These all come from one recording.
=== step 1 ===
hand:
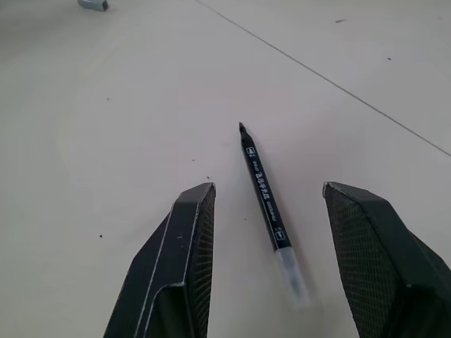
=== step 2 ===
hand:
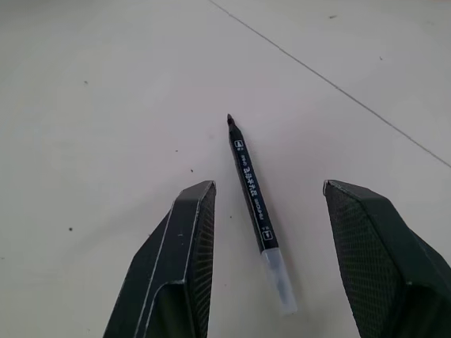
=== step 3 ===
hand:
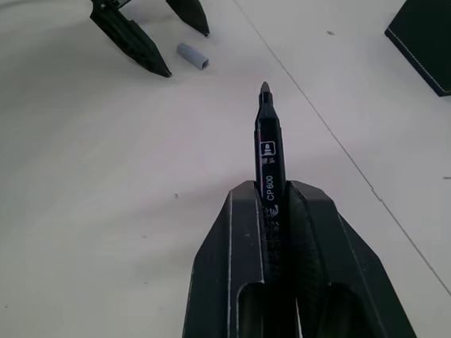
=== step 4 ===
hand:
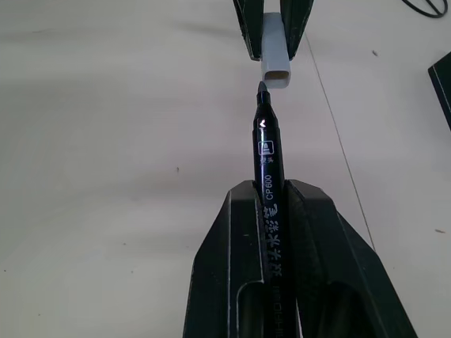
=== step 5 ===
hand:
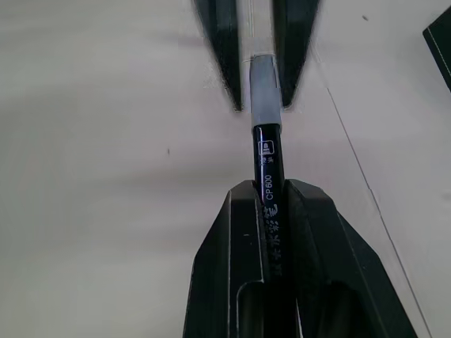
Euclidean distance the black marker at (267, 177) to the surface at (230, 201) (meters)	0.02
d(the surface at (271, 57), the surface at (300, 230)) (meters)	0.07
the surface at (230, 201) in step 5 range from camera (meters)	0.08
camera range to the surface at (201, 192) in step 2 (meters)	0.08
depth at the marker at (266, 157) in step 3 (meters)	0.10
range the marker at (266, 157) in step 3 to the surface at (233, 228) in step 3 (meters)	0.03
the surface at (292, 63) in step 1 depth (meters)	0.29
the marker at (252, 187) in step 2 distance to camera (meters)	0.19
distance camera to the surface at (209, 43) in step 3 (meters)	0.32
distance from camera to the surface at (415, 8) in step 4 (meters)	0.44
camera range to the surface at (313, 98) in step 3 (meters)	0.31
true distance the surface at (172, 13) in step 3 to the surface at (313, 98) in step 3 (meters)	0.18
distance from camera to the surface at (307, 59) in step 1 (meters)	0.29
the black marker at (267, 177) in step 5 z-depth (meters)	0.09
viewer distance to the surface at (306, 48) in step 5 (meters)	0.11
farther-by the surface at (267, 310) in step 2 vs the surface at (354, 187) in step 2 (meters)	0.06
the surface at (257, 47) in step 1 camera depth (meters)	0.30
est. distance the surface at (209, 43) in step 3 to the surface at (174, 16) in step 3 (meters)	0.05
